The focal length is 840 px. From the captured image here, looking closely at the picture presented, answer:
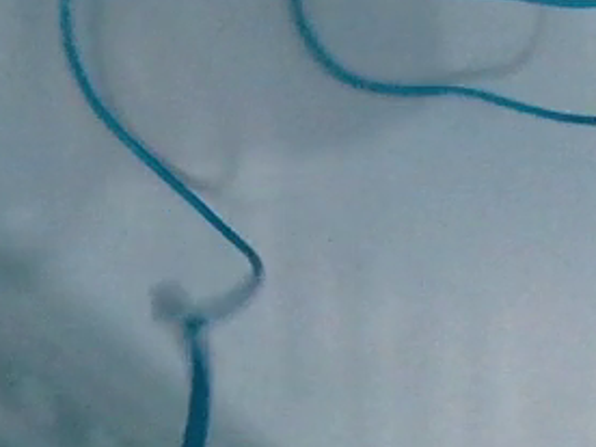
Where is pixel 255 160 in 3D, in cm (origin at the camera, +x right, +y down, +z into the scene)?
(-0.8, -1.2, 16.6)

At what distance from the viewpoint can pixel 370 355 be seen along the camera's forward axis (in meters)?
0.166

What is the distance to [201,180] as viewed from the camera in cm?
16.4

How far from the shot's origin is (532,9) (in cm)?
17.6

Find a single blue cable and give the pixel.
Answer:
[197,402]

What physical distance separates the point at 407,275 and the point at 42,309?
0.069 meters

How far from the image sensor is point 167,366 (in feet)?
0.525

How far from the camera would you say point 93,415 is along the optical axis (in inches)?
6.19

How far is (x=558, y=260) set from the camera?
0.567 feet

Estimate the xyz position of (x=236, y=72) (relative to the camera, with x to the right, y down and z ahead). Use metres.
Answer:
(-0.012, -0.030, 0.166)

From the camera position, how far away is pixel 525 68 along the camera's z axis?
0.175 m

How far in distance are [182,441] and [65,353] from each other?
2.7 cm

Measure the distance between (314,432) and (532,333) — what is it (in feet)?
0.161

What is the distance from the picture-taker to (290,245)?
6.50 inches
